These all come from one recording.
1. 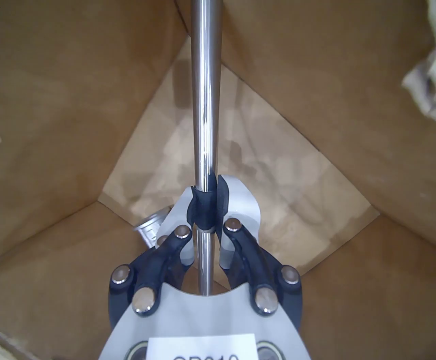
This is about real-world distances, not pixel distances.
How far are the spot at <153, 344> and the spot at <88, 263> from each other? 17.0 cm
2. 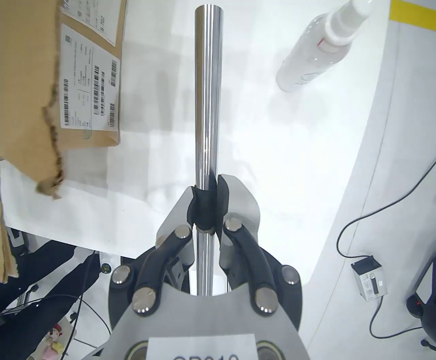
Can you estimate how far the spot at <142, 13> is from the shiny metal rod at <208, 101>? 23.6 cm
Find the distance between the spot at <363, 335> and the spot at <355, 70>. 172.9 cm
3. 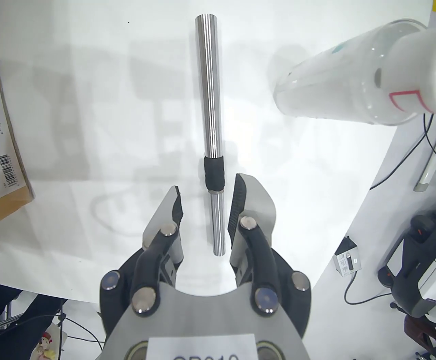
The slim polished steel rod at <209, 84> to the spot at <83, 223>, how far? 21.7 cm
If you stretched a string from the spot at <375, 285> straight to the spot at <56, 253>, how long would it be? 187.5 cm
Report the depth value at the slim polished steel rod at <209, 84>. 13.4 cm
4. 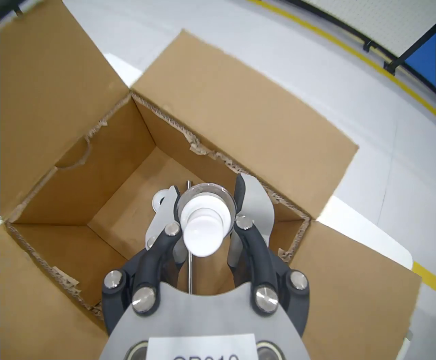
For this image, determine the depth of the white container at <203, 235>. 7.5 cm
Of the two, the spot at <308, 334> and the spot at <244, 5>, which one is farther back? the spot at <244, 5>
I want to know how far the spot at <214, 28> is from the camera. 129.2 cm
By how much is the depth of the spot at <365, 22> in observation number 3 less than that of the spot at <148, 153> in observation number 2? 14.8 cm
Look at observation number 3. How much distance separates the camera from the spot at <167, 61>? 13.2 cm
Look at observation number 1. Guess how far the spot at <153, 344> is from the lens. 4.9 cm
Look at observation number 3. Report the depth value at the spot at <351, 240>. 95.5 cm
